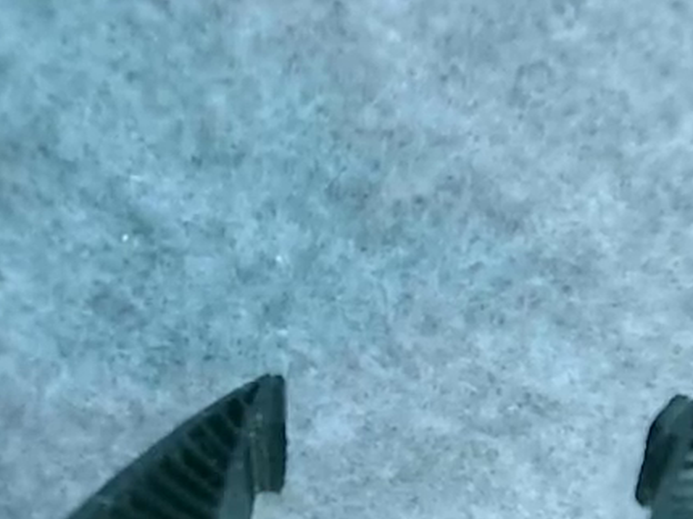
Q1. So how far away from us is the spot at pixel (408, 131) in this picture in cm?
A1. 12.9 cm

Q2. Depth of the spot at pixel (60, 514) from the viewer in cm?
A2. 12.9 cm

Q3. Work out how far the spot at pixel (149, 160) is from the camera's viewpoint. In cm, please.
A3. 12.5 cm

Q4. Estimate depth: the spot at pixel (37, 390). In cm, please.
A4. 12.6 cm

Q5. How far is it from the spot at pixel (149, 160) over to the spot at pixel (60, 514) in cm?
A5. 6.5 cm

